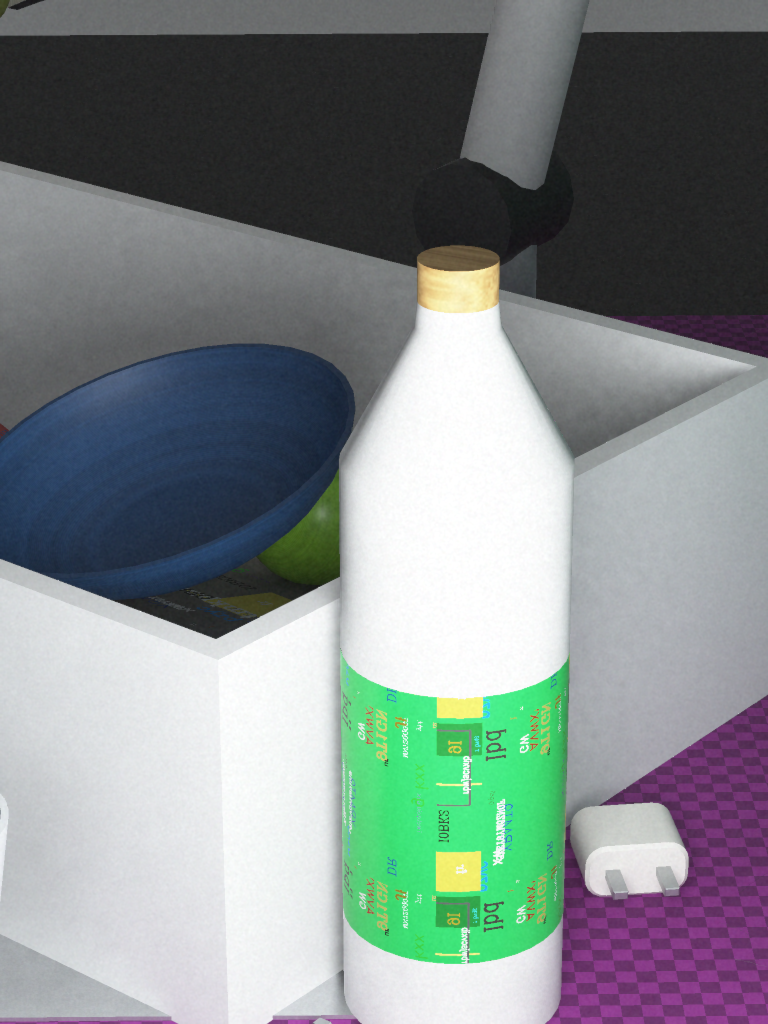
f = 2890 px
**Question:** What's the camera's distance to the plug at x=629, y=850? In meters, please.
**Answer:** 1.2

**Question:** I need to know which is nearer the camera, the bottle at x=455, y=671 or the bowl at x=172, y=467.
**Answer:** bottle

**Question:** If I'm looking through this camera, how far away is the spot at x=523, y=41? In meters, please.
**Answer:** 1.6

**Question:** Which is farther from the spot the photo was taken from, the spot at x=394, y=506 or the spot at x=642, y=906?
**Answer:** spot at x=642, y=906

